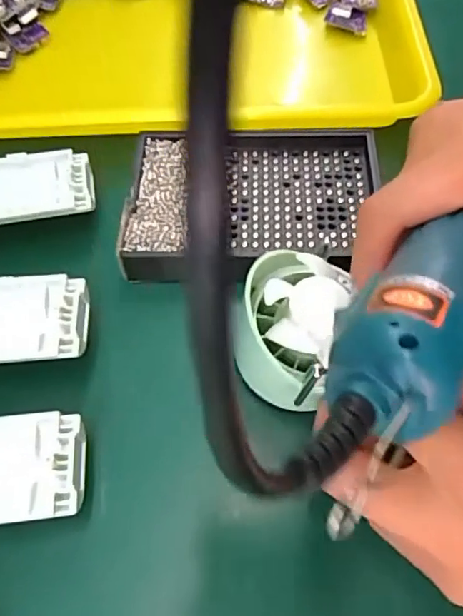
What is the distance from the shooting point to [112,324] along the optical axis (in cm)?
28.4

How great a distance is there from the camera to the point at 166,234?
284 millimetres

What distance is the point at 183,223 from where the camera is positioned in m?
0.29

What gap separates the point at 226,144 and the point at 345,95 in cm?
15.8

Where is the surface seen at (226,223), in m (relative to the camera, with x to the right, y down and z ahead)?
(-0.003, -0.046, 0.293)

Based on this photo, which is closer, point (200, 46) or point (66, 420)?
point (66, 420)

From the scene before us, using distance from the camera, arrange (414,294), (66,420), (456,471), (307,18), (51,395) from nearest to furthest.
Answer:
(414,294) < (456,471) < (66,420) < (51,395) < (307,18)

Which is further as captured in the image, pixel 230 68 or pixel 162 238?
pixel 230 68

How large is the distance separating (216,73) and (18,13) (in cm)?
14.4

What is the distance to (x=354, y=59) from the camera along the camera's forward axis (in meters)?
0.41

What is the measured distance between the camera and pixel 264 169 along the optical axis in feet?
1.02

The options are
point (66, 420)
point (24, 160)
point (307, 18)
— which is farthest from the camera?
point (307, 18)

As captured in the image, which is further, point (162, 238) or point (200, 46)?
point (200, 46)

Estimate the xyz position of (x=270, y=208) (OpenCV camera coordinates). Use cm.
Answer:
(2.1, -5.5, 29.9)

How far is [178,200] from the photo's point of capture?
0.29 metres

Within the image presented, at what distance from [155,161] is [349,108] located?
0.20 metres

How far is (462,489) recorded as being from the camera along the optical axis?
17.1cm

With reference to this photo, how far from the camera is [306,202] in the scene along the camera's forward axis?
0.30 metres

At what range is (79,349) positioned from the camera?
24.5cm

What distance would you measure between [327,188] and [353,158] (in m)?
0.03

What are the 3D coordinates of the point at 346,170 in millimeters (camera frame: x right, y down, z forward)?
(66, -79, 310)

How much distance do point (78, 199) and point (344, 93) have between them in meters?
0.24

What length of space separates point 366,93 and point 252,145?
0.15 metres
